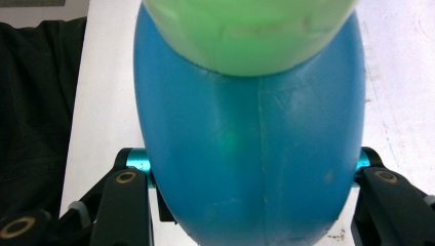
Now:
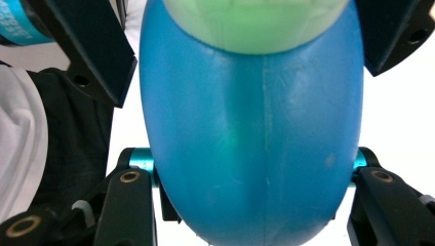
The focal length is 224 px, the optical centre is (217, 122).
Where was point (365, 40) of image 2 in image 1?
moved
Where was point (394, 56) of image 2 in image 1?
moved
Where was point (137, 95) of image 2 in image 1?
[113, 50]
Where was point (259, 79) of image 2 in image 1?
moved
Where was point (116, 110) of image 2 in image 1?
[83, 71]
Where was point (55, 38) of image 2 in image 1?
moved
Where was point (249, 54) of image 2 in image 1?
moved
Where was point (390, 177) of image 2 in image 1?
on the gripper
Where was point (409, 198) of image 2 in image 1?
on the gripper
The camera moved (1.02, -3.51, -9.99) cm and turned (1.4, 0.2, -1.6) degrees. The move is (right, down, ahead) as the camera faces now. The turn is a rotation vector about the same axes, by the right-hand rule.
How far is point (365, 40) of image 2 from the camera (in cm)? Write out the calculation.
Match in image 1: it moved, so can't triangulate
Depth ≈ 6.5 cm
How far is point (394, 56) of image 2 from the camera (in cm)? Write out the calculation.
Match in image 1: it moved, so can't triangulate
Depth ≈ 5.9 cm
